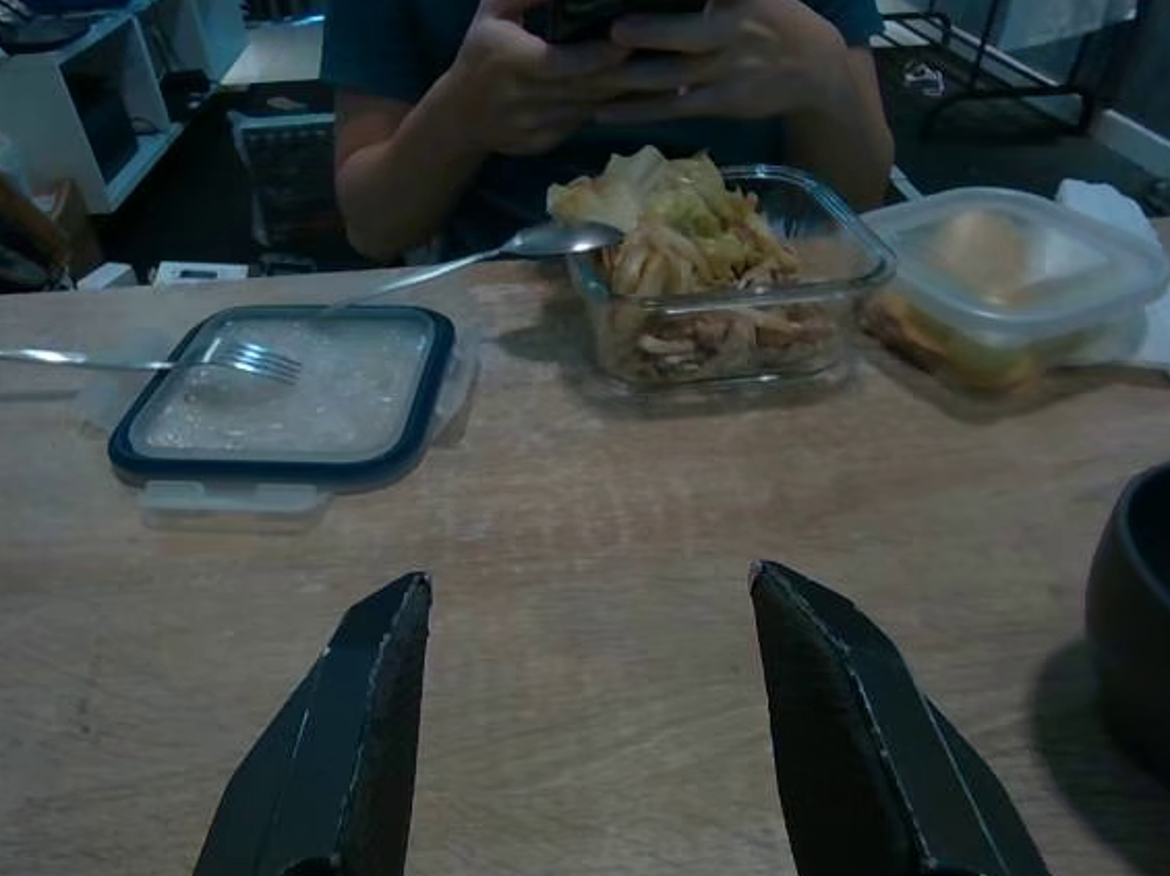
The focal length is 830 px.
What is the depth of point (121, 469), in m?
0.368
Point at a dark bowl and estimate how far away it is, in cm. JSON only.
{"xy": [1133, 570], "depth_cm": 21.2}
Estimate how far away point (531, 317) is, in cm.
45.9
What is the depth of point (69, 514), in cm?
35.1
